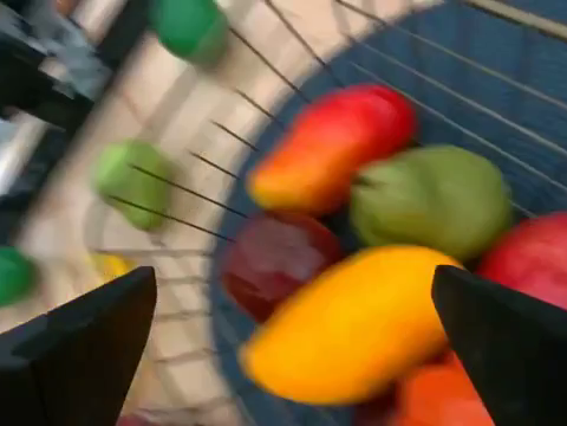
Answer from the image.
> Say how far point (496, 192) is from the green fruit seen at (432, 194).
[A] 1 cm
[B] 4 cm
[C] 2 cm
[B] 4 cm
> Say how far point (294, 114) is from point (546, 347).
[A] 29 cm
[B] 238 cm
[C] 117 cm
[D] 58 cm
[A] 29 cm
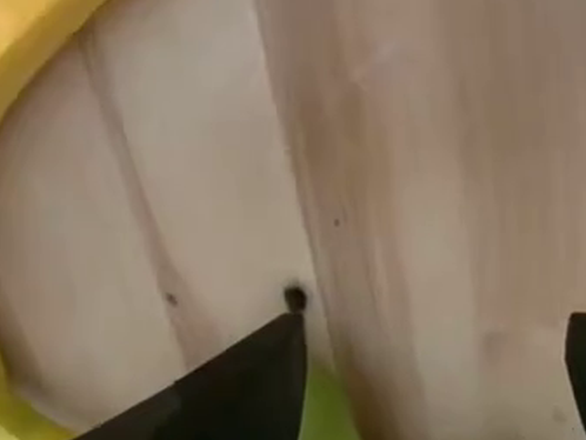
> Say how far point (454, 237) is from point (98, 169).
[A] 10 cm
[B] 21 cm
[A] 10 cm
> Say how far point (268, 131) is from point (449, 20).
[A] 11 cm
[B] 6 cm
[B] 6 cm
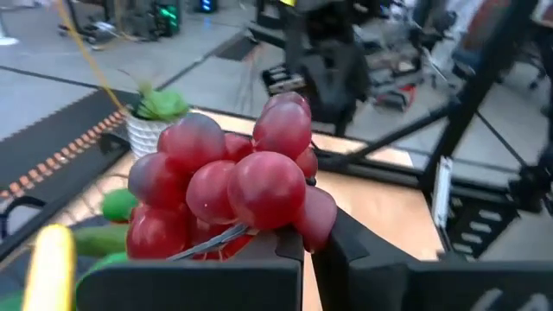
> Say how far point (135, 38) is from the thin stem seen at (207, 246).
[A] 490 cm
[B] 180 cm
[C] 109 cm
[D] 297 cm
[A] 490 cm
> Say how far point (140, 130) is from point (1, 139).
[A] 214 cm
[B] 42 cm
[C] 72 cm
[D] 124 cm
[A] 214 cm
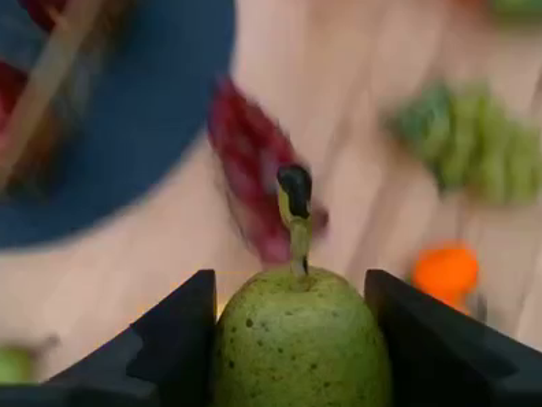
> Say how far point (528, 0) is from the green pear seen at (299, 362).
[A] 70 cm
[B] 40 cm
[C] 23 cm
[D] 123 cm
[B] 40 cm
> Say how far point (237, 58) is from point (520, 325).
[A] 30 cm
[B] 15 cm
[A] 30 cm
